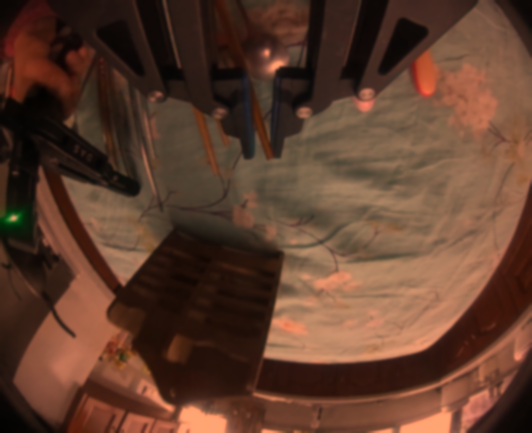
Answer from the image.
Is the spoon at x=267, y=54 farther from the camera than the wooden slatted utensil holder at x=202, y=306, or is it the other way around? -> wooden slatted utensil holder
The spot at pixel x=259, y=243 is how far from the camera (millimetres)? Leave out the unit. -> 219
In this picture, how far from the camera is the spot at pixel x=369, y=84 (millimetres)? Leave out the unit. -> 54
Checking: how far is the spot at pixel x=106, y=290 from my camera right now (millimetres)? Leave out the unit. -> 424
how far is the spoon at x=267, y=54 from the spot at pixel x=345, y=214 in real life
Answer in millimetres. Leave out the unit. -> 151
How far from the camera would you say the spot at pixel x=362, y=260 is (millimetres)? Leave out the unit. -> 199
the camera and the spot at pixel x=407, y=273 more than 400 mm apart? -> nope
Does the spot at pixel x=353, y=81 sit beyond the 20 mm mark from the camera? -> yep
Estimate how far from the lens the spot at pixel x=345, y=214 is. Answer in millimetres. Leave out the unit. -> 178
